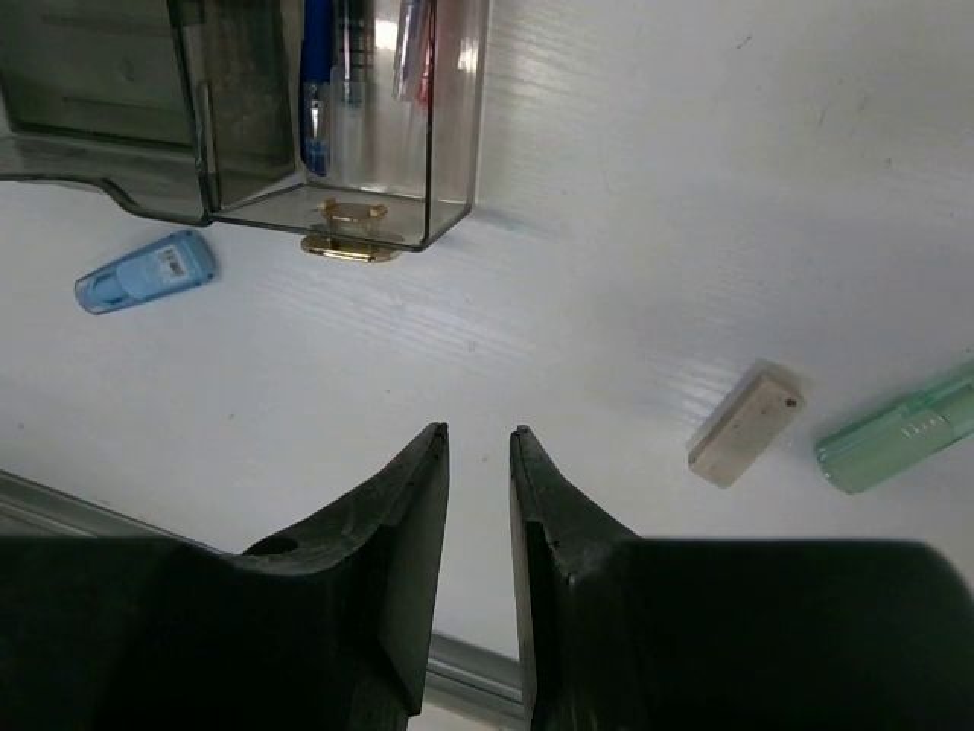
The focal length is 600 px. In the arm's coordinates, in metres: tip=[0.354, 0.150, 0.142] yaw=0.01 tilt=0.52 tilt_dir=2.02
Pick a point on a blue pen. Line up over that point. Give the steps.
Blue pen: at (320, 122)
Spot straight below the gripper: (555, 295)
Gap right in the picture ≈ -0.099 m
Gap up in the picture ≈ 0.070 m
Picture right, in the arm's axes = (cos(yaw), sin(yaw)) = (cos(0.01), sin(0.01)) = (1.000, 0.010)
Picture up, in the arm's axes = (-sin(yaw), cos(yaw)) = (-0.010, 1.000)
Move = gap right * picture right + gap up * picture up = -0.099 * (1.000, 0.010) + 0.070 * (-0.010, 1.000) = (-0.100, 0.069) m
Goal = tip + move = (0.354, 0.150) + (-0.100, 0.069) = (0.254, 0.219) m
Length of the move = sqrt((-0.100)^2 + 0.069^2) = 0.121 m
Lined up to begin with (within 0.02 m)? 0.121 >= 0.02, so no
